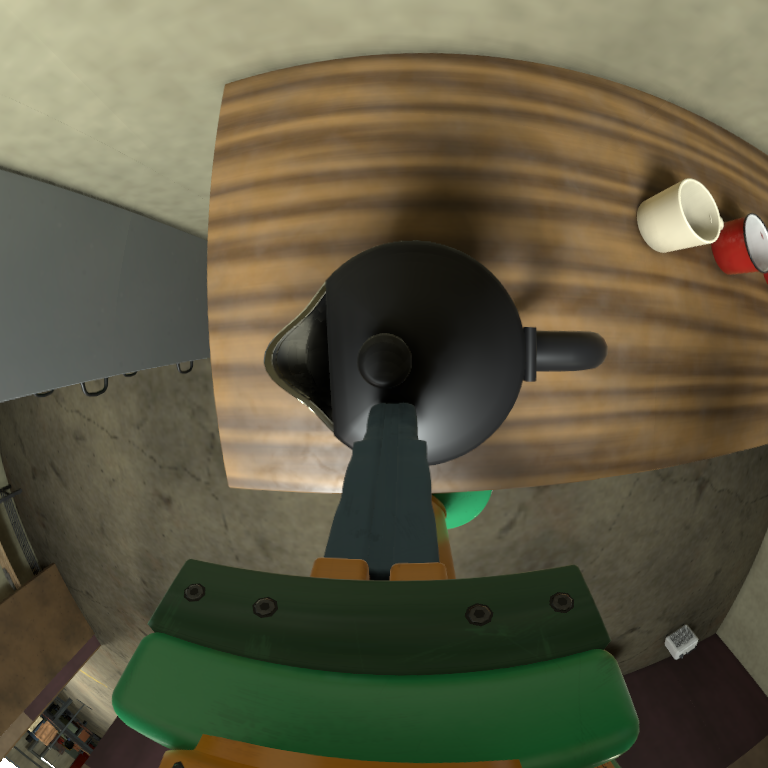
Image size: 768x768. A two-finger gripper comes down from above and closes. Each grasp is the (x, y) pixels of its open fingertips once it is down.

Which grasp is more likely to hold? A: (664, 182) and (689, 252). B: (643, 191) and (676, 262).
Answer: A

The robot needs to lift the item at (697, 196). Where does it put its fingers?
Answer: [[670, 182], [698, 250]]

